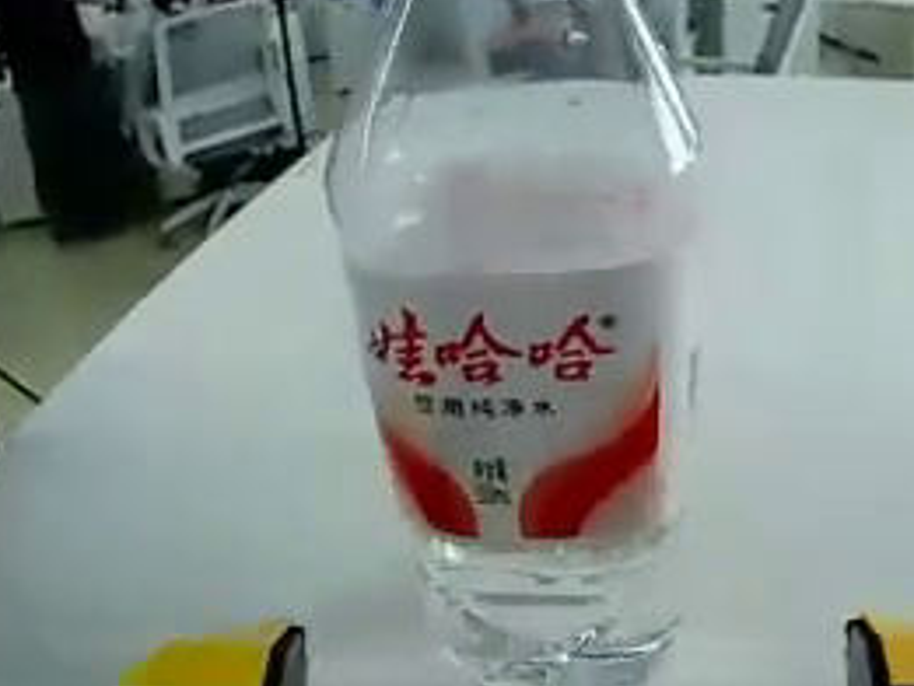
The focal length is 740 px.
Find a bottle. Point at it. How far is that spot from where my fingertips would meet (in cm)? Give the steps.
Where the fingertips would meet: at (540, 601), depth ~ 12.4 cm
Bottle: at (509, 176), depth ~ 9.1 cm
Ahead = object depth - fingertip depth = 9.1 - 12.4 = -3.3 cm
Right of the fingertips ~ -0.3 cm
Down from the fingertips ~ -6.8 cm
Straight-line distance = sqrt(ahead**2 + right**2 + down**2) = sqrt((-3.3)**2 + (-0.3)**2 + (-6.8)**2) = 7.6 cm
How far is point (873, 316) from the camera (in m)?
0.303
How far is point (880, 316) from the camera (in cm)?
30.3
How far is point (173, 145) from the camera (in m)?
2.350
